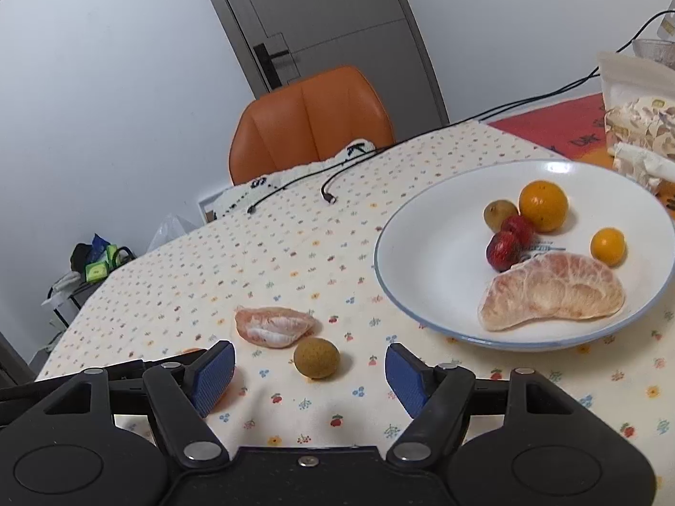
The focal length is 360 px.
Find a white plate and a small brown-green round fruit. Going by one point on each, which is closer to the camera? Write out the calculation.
White plate: at (413, 253), depth ~ 24.8 cm
Small brown-green round fruit: at (315, 357), depth ~ 20.4 cm
Compare the depths: 20.4 < 24.8
Closer: small brown-green round fruit
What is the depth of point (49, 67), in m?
1.33
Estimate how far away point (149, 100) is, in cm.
152.3
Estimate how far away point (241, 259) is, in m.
0.41
